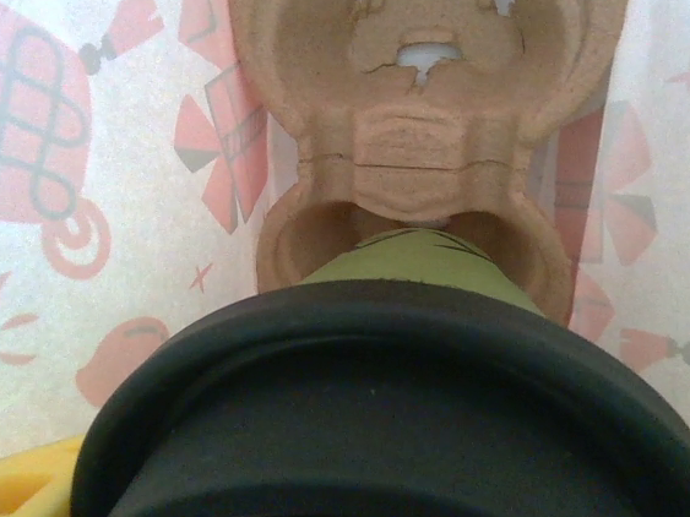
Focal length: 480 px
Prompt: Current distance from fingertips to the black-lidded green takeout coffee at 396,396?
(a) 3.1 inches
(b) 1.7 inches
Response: b

